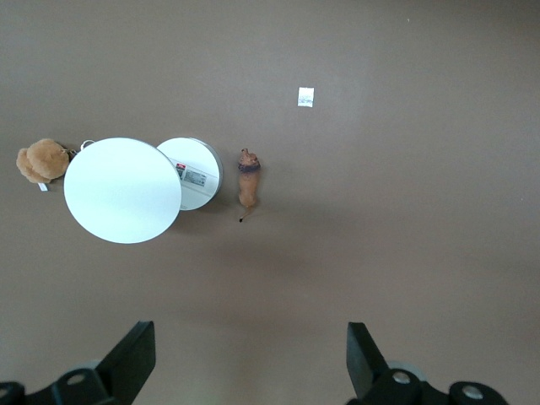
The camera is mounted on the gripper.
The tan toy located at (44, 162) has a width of 7.9 centimeters.
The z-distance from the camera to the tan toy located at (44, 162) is 51.4 centimeters.
